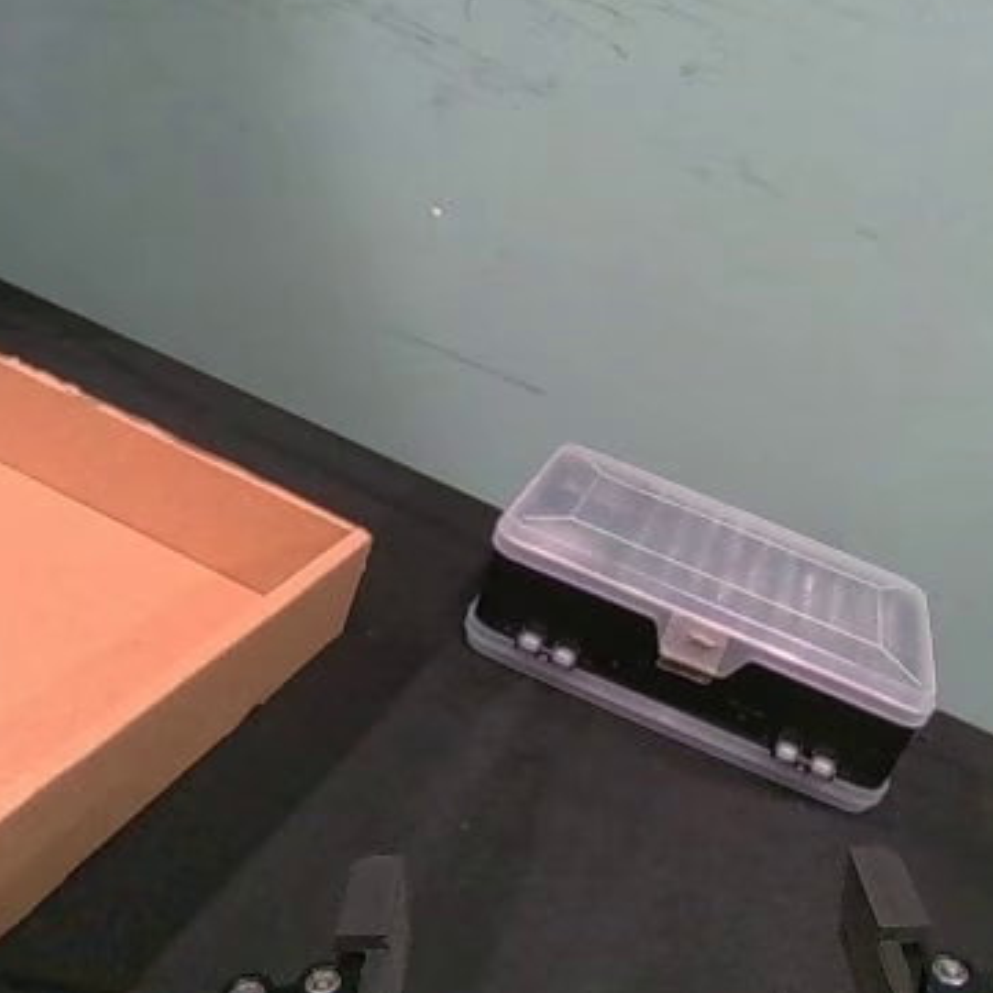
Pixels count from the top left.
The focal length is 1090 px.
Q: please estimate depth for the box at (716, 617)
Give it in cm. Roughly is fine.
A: Approximately 35 cm.
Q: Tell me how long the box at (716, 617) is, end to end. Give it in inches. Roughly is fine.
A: Maybe 6 in.
